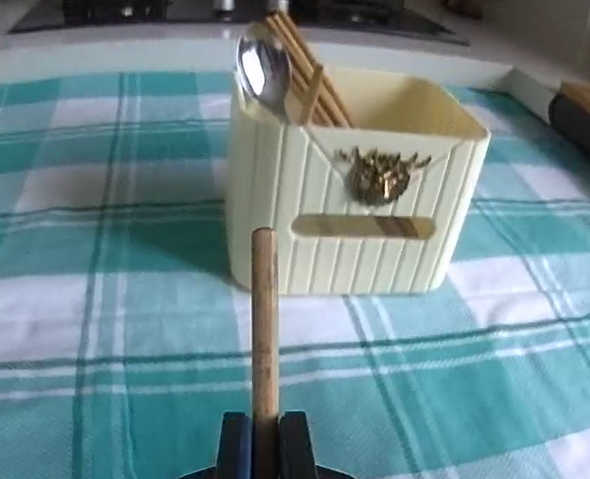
**Question:** Would you say the wooden chopstick at 265,324 is behind the metal spoon at 263,73, depth-wise, from the camera's view?
**Answer:** No.

**Question:** The wooden chopstick at 265,324 and the cream ribbed utensil holder at 351,201: distance?
**Answer:** 0.201 metres.

**Question:** camera distance: point 42,139 less than the cream ribbed utensil holder at 351,201?
**Answer:** No.

**Question:** i need the depth for point 399,375
**Answer:** 0.322 metres.

**Question:** Could you check if point 502,377 is closer to the camera than 0.7 metres?
**Answer:** Yes.

**Question:** From this vantage point, how far off is point 540,468?
**Answer:** 0.271 metres.

**Question:** Figure out whether point 239,472 or point 64,240 is nearer the camera.
**Answer:** Point 239,472.

**Question:** How distant is point 399,375 from point 239,472?
**Answer:** 0.241 metres.

